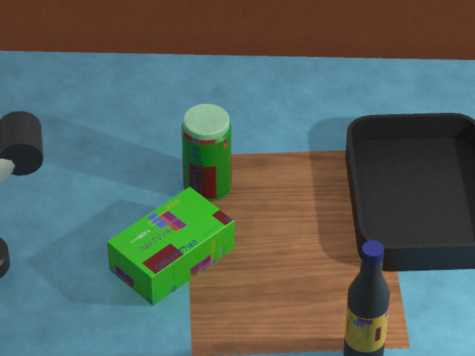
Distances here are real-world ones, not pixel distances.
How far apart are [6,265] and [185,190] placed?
304 millimetres

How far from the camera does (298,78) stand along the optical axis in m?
2.697

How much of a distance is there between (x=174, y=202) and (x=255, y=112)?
1.054ft

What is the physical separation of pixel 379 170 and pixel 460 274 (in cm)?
25.4

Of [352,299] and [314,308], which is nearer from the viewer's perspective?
[352,299]

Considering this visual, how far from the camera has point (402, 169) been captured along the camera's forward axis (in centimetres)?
252.7

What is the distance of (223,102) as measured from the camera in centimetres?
265.1

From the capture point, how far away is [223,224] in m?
2.350

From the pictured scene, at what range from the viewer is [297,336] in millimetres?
2276

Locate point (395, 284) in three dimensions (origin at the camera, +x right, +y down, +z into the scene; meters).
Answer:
(0.246, 0.165, 2.350)

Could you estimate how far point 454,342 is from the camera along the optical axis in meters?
2.268

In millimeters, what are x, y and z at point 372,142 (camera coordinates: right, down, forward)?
(231, -61, 2574)

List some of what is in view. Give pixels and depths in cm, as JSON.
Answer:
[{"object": "jar", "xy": [207, 151], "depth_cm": 238.9}]

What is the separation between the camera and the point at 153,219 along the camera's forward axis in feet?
7.733

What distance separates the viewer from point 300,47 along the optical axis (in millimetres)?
3936

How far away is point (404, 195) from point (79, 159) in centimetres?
54.8

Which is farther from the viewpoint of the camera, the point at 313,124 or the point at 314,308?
the point at 313,124

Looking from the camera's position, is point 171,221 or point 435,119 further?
point 435,119
